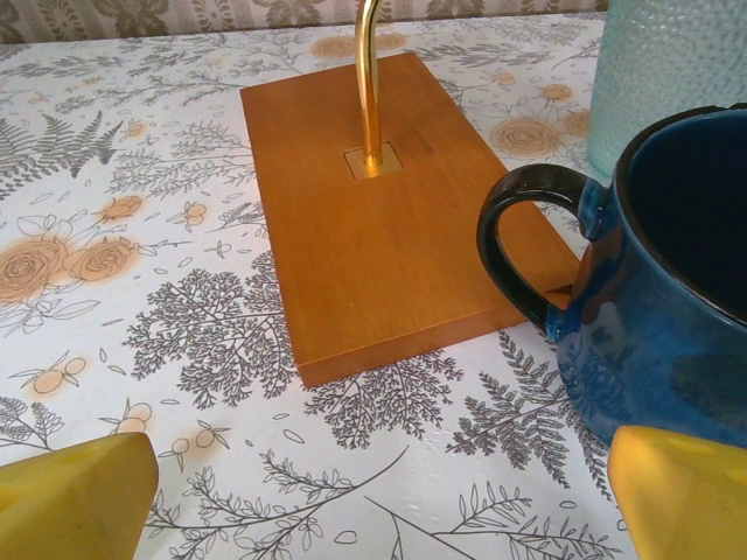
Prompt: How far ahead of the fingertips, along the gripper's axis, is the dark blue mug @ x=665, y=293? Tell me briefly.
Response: That'd be 16 millimetres.

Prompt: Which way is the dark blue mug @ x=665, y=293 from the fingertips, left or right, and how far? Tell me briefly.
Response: 61 millimetres right, approximately.

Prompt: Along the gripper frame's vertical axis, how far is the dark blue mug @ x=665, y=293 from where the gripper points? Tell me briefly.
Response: 28 millimetres up in the wrist view.

